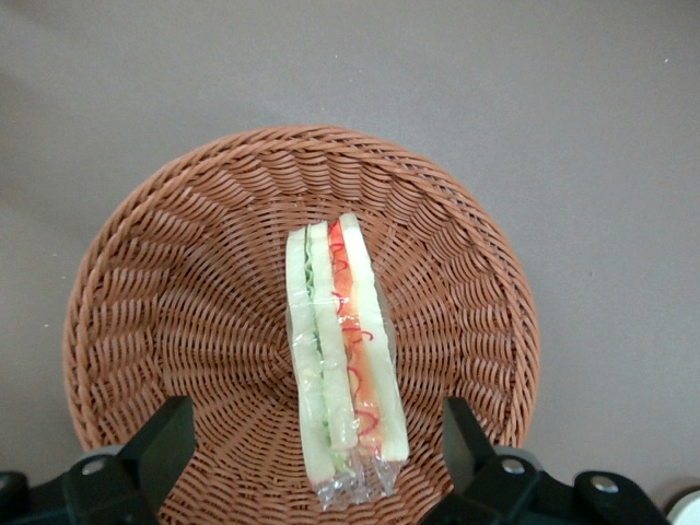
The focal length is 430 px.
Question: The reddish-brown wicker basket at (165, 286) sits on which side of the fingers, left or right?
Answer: left

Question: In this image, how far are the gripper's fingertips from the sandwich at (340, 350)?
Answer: ~5.2 cm

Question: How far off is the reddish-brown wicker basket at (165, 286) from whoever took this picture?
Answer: ~29.7 cm

